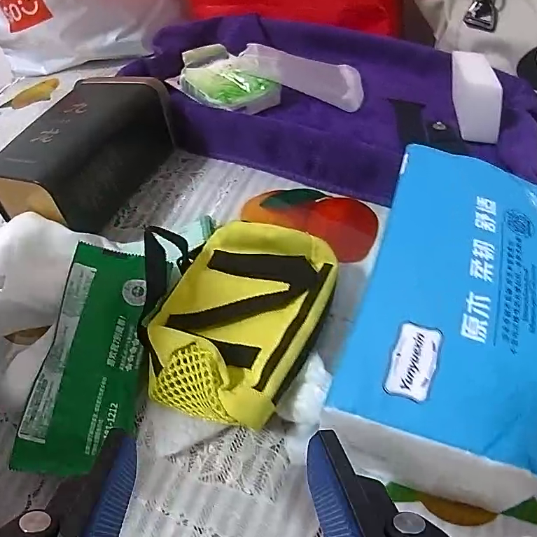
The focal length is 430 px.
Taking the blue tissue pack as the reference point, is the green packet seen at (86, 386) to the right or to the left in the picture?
left
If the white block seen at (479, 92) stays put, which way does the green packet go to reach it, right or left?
right
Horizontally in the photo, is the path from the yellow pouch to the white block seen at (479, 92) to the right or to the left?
right
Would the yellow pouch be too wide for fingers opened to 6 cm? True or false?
True.
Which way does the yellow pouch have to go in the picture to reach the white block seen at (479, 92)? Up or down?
up
